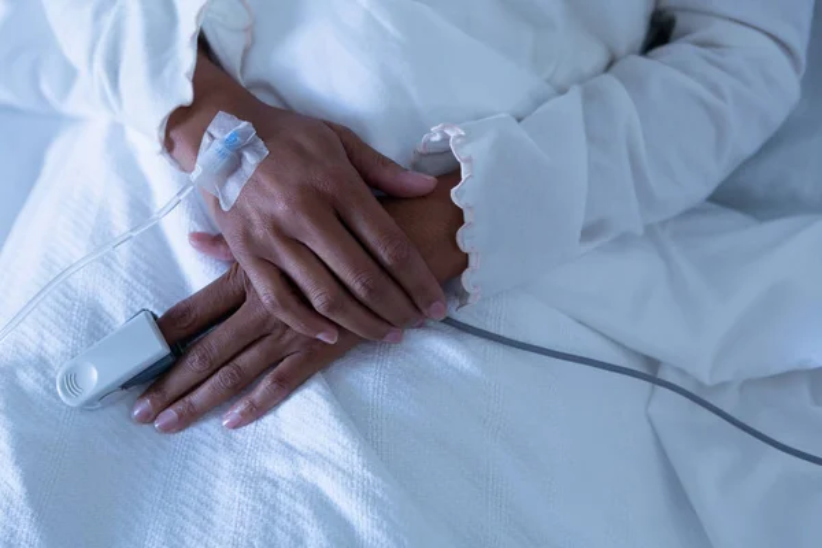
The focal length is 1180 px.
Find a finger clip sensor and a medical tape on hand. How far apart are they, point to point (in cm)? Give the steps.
Finger clip sensor: at (117, 363), depth ≈ 64.6 cm
Medical tape on hand: at (228, 158), depth ≈ 66.8 cm
Difference across the image ≈ 12.9 cm
Depth difference = 66.8 - 64.6 = 2.2 cm
Distance = √(difference across the image² + depth difference²) = √(12.9² + 2.2²) = 13.1 cm
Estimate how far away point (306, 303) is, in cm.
66.5
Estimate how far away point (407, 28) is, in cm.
68.0
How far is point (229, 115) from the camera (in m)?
0.681
